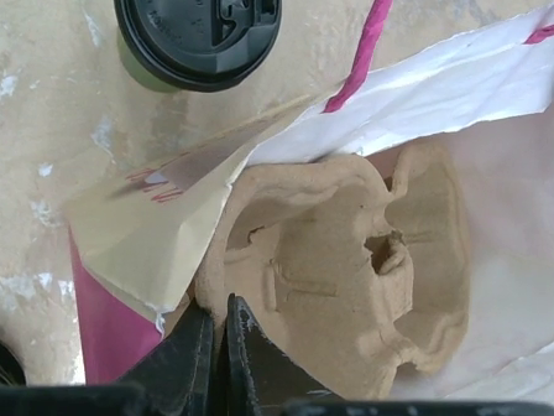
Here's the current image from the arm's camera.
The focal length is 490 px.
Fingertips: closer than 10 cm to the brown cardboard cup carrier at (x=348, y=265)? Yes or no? yes
